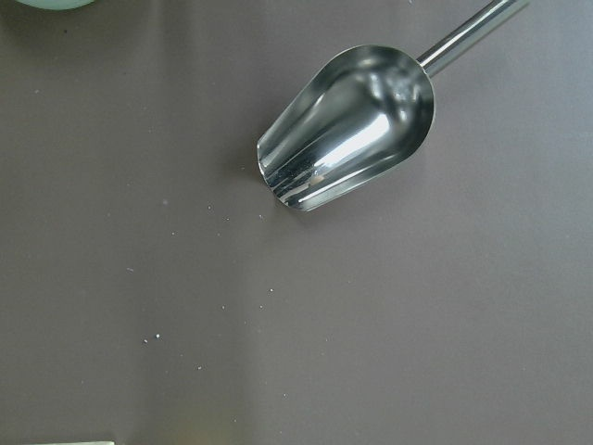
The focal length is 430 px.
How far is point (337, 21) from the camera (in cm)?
36.7
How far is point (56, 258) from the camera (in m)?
0.362
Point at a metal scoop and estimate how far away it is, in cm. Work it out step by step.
Position in the image: (352, 125)
Opposite edges: (351, 48), (430, 128)
Size in pixels = sqrt((430 - 351)^2 + (128 - 48)^2) = 112 px
Real size: about 8.5 cm
Depth = focal length * real size / size in pixels = 430 * 8.5 / 112 = 32.6 cm
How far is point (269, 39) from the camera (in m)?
0.367
